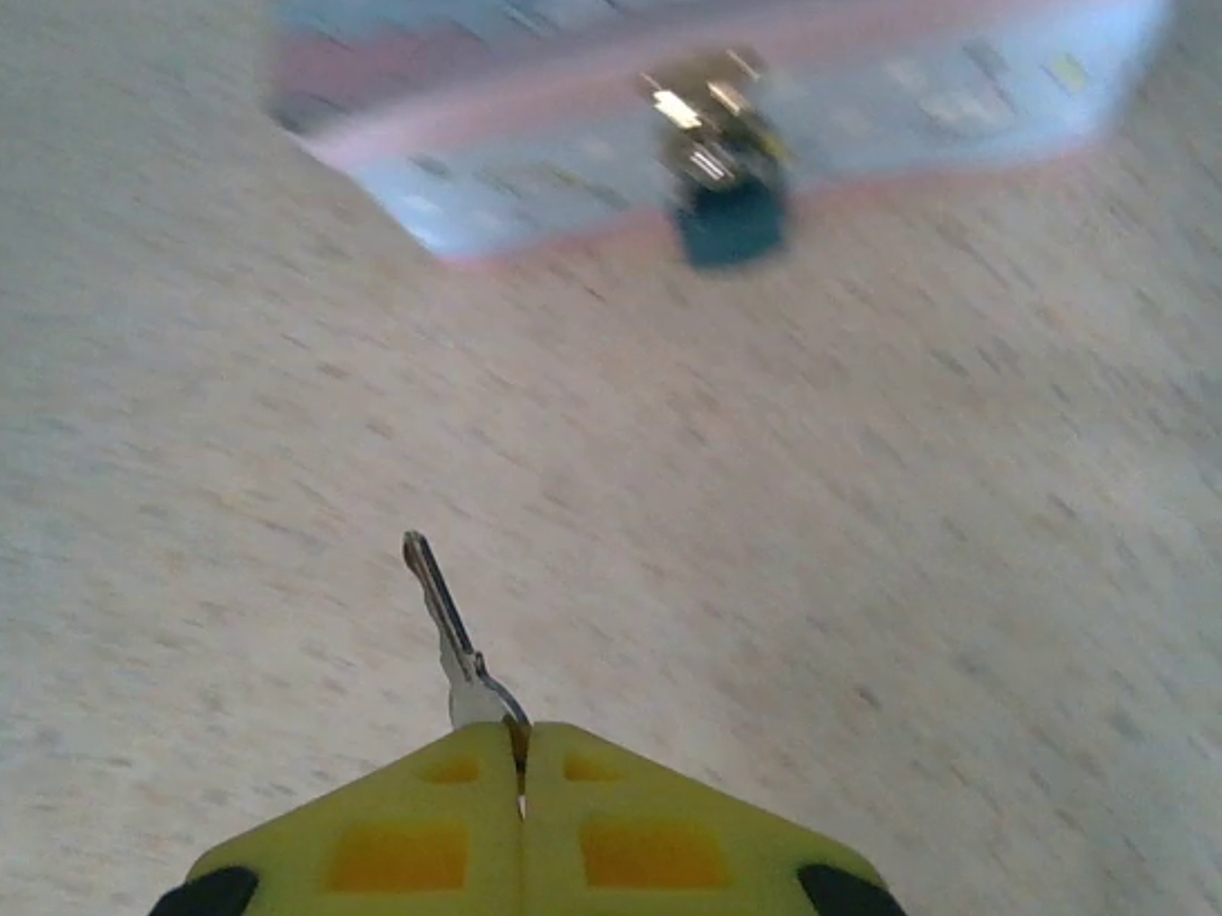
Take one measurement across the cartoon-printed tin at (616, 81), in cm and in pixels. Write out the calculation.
True size ≈ 17.5 cm
Opposite edges: (271, 81), (1131, 81)
Size in pixels = 1131 - 271 = 860 px
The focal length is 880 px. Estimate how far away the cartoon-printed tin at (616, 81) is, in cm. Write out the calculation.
Distance = focal length · true size / size in pixels = 880 · 17.5 / 860 = 17.9 cm
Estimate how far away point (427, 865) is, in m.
0.073
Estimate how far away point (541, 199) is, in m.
0.207
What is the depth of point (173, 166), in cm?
29.0
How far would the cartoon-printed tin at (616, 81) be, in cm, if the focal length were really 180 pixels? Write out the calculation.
Distance = focal length · true size / size in pixels = 180 · 17.5 / 860 = 3.7 cm
